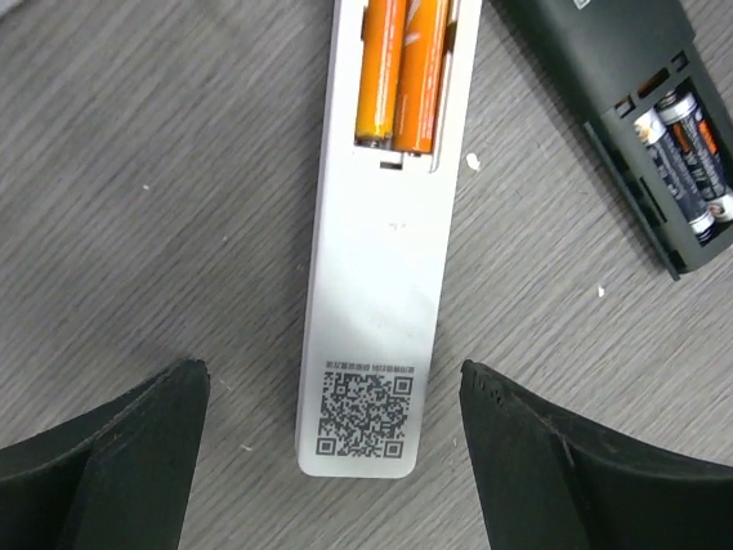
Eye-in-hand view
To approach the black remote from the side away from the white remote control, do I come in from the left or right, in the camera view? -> right
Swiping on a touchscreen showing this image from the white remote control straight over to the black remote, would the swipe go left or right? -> right
